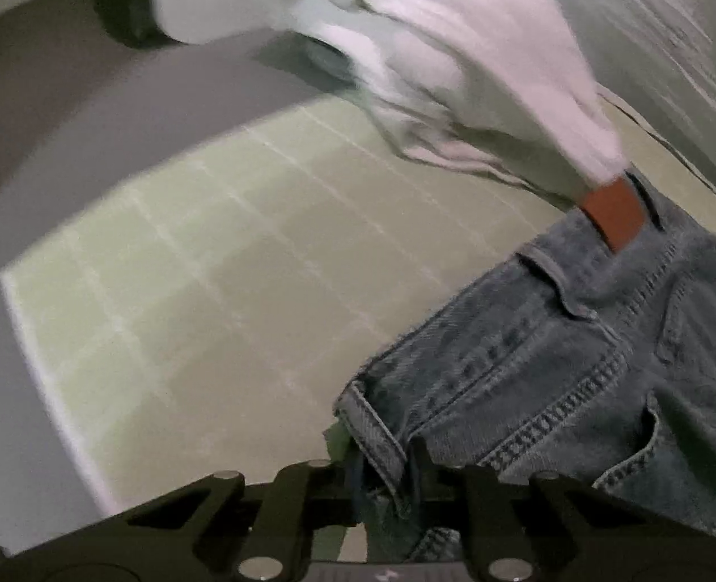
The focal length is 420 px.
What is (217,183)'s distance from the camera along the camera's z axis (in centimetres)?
23.4

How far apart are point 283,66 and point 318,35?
5.0 cm

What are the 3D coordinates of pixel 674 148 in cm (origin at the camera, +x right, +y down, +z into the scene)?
(41.3, -20.8, 41.9)

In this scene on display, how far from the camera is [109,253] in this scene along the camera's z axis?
7.73 inches

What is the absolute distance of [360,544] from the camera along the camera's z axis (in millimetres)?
134

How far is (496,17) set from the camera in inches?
10.22

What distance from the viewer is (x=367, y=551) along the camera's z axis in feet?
0.44

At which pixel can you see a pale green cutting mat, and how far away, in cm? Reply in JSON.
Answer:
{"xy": [205, 296], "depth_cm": 18.9}

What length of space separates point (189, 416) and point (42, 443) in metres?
0.07

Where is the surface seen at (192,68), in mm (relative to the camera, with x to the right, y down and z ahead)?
(-149, -203, 318)

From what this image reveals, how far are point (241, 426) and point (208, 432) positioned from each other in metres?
0.01

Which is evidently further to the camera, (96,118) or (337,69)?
(337,69)

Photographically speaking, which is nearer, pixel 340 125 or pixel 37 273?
pixel 37 273

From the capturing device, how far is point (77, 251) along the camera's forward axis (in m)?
0.19

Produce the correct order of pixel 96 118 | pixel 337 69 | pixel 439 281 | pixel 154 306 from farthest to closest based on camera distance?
pixel 337 69, pixel 96 118, pixel 439 281, pixel 154 306

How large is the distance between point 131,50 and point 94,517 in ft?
1.38

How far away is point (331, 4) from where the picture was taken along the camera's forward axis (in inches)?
11.41

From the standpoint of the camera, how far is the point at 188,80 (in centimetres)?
30.4
